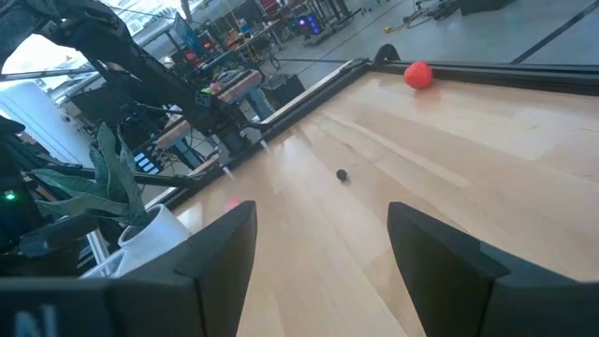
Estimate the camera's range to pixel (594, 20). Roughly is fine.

around 179 cm

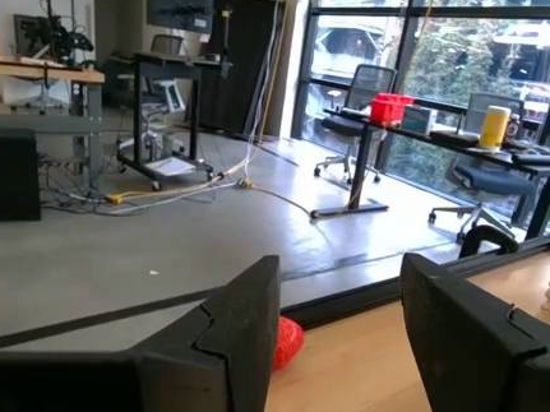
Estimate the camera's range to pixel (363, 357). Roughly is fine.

around 37 cm

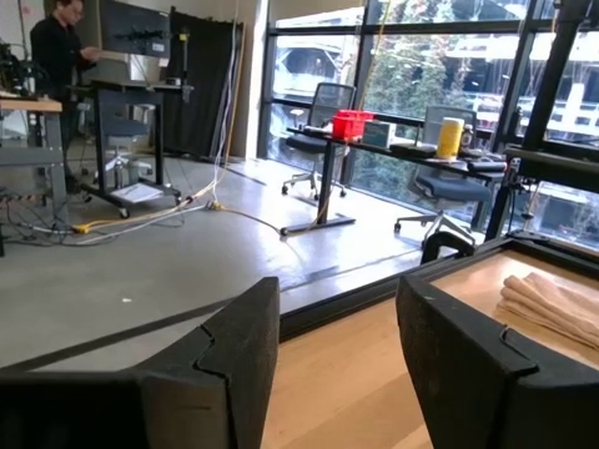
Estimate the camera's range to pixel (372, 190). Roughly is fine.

around 415 cm

